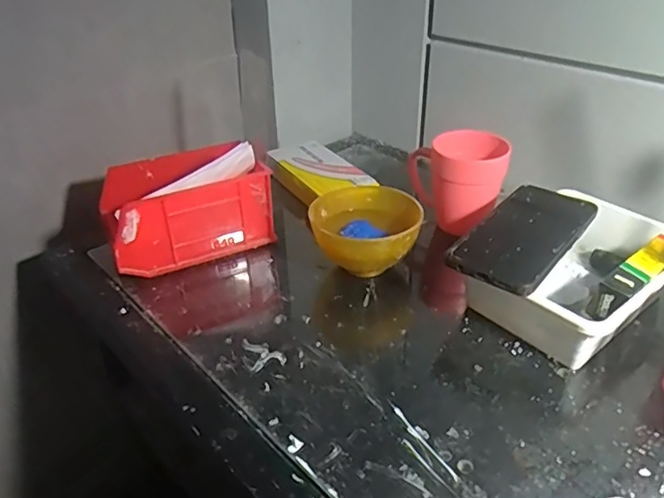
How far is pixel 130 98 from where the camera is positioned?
673mm

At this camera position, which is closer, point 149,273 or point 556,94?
point 149,273

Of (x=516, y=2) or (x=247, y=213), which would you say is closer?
(x=247, y=213)

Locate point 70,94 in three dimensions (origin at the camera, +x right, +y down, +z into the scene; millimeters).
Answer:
(-290, -171, 609)

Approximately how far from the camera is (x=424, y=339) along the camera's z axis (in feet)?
1.570

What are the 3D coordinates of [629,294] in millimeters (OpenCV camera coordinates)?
(229, 35, 423)

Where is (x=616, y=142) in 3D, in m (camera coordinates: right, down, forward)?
(0.310, -0.116, 0.598)

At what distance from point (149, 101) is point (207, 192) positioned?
22.6cm

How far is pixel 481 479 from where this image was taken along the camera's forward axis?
0.370 m

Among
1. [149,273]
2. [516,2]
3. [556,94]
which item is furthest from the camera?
[516,2]

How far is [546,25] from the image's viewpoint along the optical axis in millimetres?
721

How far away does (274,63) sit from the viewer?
2.381 feet

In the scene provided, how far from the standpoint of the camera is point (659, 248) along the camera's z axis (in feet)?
1.527

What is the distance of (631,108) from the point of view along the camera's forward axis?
574mm

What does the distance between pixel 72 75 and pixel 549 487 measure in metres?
0.590

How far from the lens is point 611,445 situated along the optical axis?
387 mm

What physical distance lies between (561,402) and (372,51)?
543 millimetres

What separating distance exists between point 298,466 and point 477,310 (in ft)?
0.735

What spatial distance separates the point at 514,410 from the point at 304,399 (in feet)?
0.523

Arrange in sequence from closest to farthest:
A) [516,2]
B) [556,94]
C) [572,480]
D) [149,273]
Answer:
[572,480] < [149,273] < [556,94] < [516,2]

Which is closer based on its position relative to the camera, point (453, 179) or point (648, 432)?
point (648, 432)

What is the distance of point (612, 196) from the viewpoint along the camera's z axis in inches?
24.69

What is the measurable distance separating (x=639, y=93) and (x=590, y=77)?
5.5cm
